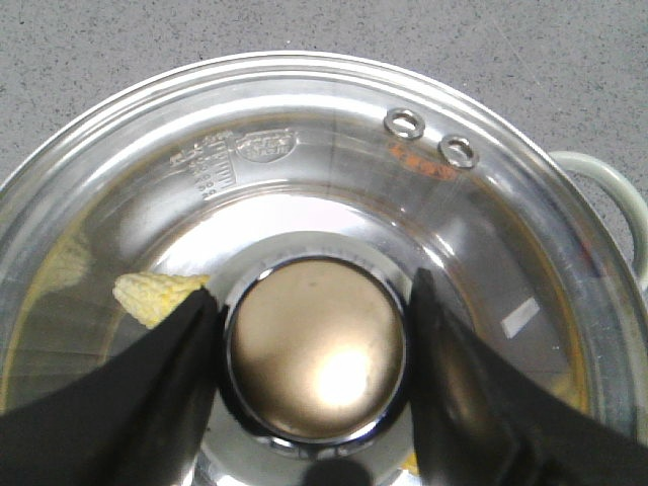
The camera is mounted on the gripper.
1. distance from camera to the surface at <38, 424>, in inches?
It's 2.6 in away.
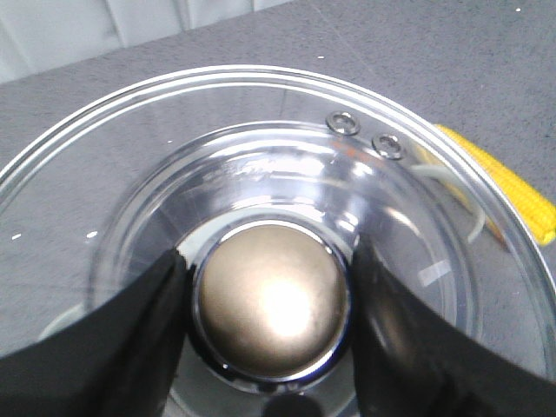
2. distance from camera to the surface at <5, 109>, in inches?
It's 20.6 in away.
